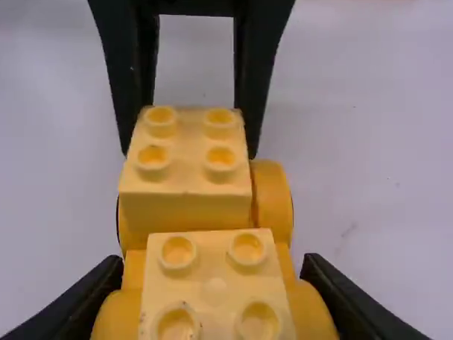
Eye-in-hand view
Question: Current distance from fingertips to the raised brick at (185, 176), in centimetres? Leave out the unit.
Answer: 3.8

